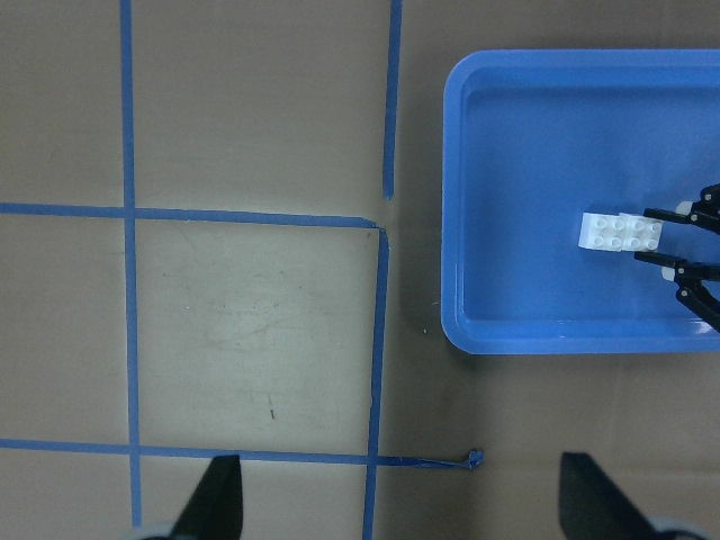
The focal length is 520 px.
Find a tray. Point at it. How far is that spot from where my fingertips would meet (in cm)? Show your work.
Where the fingertips would meet: at (403, 459), depth ≈ 16.0 cm
Tray: at (558, 135), depth ≈ 47.8 cm
Ahead = object depth - fingertip depth = 47.8 - 16.0 = 31.8 cm
Right of the fingertips ≈ 16.7 cm
Down from the fingertips ≈ -18.3 cm
Straight-line distance = √(ahead² + right² + down²) = √(31.8² + 16.7² + (-18.3)²) = 40.3 cm
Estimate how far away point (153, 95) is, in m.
0.475
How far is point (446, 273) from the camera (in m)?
0.469
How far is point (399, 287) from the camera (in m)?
0.502
